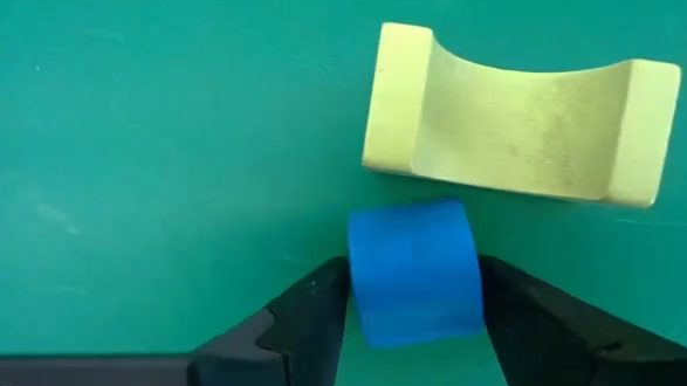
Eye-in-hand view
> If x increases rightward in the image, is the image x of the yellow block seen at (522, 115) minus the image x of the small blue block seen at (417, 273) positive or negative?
positive
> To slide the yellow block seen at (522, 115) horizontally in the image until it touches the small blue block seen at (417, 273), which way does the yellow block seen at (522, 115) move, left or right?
left
